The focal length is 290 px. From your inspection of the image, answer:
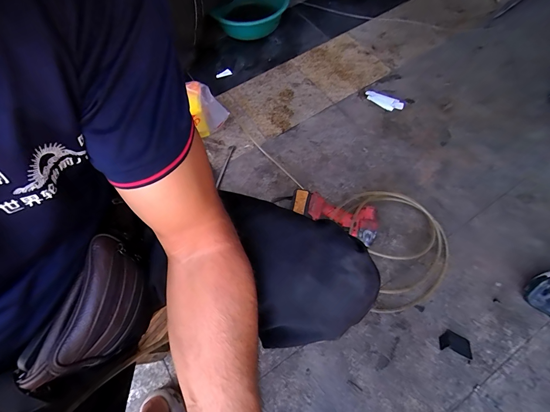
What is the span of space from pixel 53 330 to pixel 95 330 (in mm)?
39

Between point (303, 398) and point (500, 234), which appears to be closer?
point (303, 398)

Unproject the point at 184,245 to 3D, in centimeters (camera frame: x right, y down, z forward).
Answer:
(-9.0, 3.9, 28.9)

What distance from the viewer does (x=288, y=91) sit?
111.2 cm

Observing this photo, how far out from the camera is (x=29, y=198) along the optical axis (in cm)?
20.4

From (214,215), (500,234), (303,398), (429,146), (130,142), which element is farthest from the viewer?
(429,146)

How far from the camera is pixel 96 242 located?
0.33m

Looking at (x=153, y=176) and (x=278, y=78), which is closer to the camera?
(x=153, y=176)

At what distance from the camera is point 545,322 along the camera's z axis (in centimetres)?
75.0

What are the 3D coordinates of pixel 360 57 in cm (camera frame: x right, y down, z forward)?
(34.4, -59.7, 116.6)

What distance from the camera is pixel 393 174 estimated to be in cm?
95.0

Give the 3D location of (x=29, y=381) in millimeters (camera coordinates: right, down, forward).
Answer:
(-260, 186, 307)

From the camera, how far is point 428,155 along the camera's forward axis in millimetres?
975

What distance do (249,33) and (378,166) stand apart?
2.594ft

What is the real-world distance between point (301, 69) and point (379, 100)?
1.084 ft

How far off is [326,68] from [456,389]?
1.09 m

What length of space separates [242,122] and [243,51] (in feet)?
1.23

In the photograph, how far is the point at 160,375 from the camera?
0.73 meters

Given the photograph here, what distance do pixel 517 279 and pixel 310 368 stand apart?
24.04 inches

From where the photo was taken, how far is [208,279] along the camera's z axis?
29.0 cm

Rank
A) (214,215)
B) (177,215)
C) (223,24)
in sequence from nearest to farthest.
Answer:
(177,215) → (214,215) → (223,24)

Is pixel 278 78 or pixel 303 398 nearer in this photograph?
pixel 303 398

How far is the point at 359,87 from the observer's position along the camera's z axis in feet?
3.61
